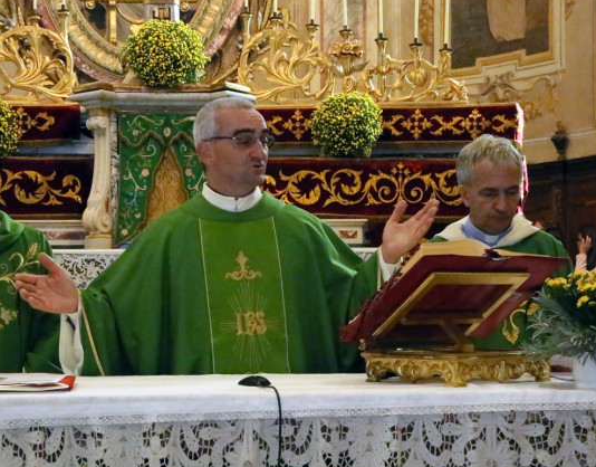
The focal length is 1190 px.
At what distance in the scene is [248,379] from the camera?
2971mm

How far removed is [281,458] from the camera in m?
2.76

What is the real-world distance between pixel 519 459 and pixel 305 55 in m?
4.12

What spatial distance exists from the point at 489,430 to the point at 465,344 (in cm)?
34

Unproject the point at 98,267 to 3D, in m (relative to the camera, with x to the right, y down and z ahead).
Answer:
(-0.87, 0.15, 5.21)

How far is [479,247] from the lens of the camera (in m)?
3.12

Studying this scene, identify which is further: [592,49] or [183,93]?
[592,49]

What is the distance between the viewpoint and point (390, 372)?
3.18 m

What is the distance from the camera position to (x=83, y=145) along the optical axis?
612 centimetres

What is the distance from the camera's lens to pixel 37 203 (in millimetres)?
5809

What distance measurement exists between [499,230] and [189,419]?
1.83 m

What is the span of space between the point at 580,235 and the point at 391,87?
4.35 meters

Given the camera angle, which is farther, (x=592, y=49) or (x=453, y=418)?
(x=592, y=49)

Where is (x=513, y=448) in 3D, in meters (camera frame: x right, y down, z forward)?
(0.52, 0.51, 2.85)

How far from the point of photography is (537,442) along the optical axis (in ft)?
9.34

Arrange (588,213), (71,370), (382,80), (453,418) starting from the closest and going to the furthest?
(453,418), (71,370), (382,80), (588,213)

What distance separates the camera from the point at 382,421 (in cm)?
278

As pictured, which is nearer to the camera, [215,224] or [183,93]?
[215,224]

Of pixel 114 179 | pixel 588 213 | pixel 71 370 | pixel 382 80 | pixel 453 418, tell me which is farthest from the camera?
pixel 588 213

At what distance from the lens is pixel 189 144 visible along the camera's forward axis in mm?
5686

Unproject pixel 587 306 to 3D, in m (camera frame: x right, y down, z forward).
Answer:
(0.72, 0.18, 2.99)

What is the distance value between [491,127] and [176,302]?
2.63 meters

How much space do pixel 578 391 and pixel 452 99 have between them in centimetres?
387
